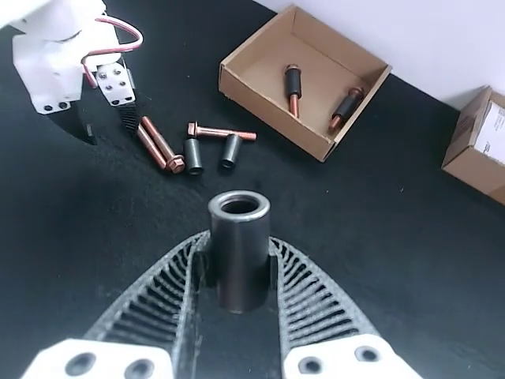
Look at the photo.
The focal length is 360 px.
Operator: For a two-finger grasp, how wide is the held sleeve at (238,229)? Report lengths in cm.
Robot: 2.1 centimetres
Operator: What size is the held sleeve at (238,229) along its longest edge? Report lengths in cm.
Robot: 4.3 centimetres
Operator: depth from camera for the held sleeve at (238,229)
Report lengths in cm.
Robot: 11.2 centimetres
